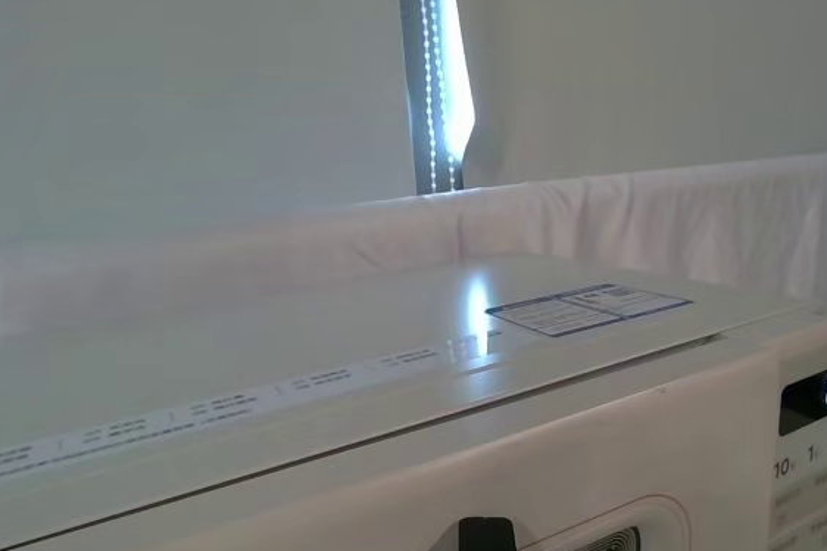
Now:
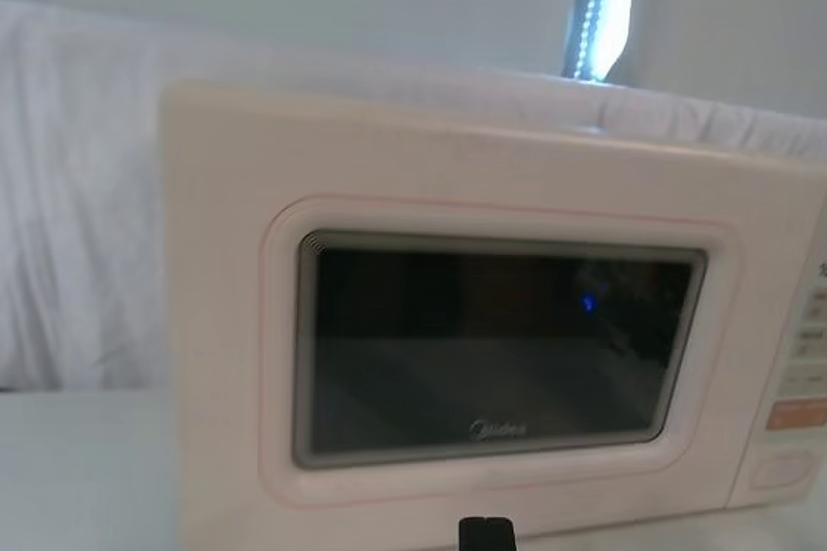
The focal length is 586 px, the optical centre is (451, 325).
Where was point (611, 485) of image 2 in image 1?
out of view
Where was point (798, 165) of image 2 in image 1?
[714, 365]
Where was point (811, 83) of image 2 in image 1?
[677, 116]
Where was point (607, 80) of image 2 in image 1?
[465, 163]
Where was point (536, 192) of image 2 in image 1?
out of view
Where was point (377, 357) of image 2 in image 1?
out of view
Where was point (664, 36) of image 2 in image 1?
[515, 103]
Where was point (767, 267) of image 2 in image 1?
[708, 504]
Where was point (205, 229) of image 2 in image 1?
out of view
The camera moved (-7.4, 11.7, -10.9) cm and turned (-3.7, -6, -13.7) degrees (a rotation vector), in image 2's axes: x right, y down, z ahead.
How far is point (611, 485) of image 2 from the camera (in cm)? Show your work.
Same point in image 1: out of view, so can't triangulate
Depth ≈ 36.7 cm
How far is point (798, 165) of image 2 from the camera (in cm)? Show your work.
Same point in image 1: (714, 365)
Lens distortion: small
With the camera's turn undone = (714, 365) rotated by (3.7, 6, 13.7) degrees = (776, 400)
Shift in y = 400 - 165 = 235 px
Pixels from centre = 400 - 325 = 75 px
Depth = (focal length * move down - pixels from centre * move ahead) / shift = (586 * 11.7 - 75 * (-10.9)) / 235 = (6856.2 - (-817.5)) / 235 = 7673.7 / 235 = 32.7 cm
